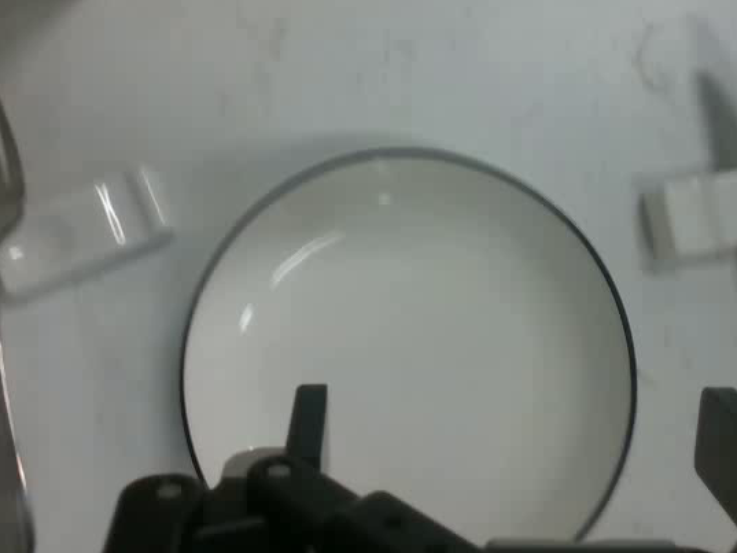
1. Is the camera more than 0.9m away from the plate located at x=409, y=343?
No.
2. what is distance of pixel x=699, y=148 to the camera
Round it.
Roughly 40cm.
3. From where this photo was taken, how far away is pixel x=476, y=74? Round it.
Roughly 40cm.
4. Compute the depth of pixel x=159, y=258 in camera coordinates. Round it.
Roughly 38cm.
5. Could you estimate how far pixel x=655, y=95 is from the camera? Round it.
Roughly 40cm.
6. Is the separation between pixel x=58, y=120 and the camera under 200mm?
No.
